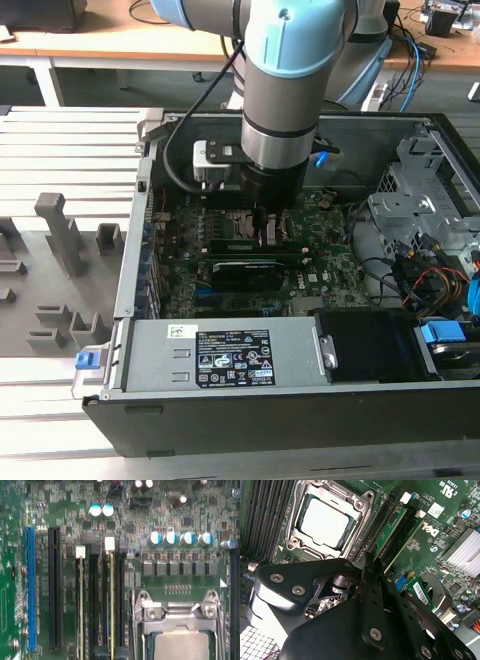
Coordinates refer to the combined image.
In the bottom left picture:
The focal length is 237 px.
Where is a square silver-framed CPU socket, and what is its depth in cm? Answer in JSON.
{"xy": [176, 649], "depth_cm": 18.1}
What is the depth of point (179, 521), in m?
0.19
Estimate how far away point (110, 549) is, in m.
0.17
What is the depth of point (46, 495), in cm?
17.9
